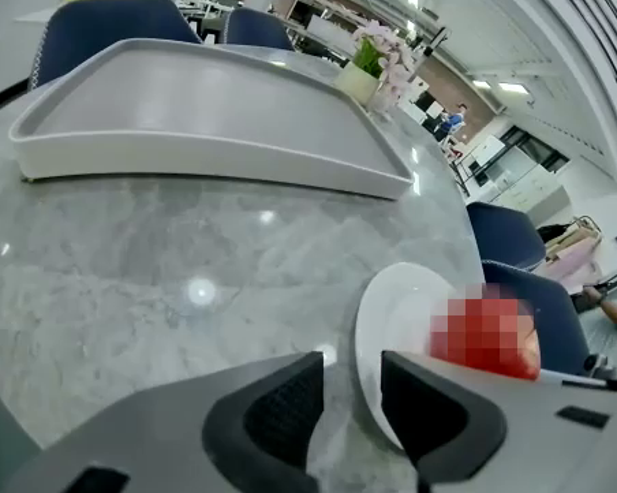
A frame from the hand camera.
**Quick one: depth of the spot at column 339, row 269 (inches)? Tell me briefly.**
About 5.9 in from the camera.

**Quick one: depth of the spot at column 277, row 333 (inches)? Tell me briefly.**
About 4.4 in from the camera.

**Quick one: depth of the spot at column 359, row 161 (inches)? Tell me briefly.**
About 9.3 in from the camera.

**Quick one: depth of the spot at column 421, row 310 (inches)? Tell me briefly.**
About 6.0 in from the camera.

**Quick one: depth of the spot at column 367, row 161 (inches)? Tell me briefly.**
About 9.6 in from the camera.

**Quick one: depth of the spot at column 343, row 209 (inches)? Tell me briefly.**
About 7.5 in from the camera.

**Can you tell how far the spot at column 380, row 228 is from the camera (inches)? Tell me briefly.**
About 7.8 in.

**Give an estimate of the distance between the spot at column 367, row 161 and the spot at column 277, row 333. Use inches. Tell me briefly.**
It comes to 8.8 in.

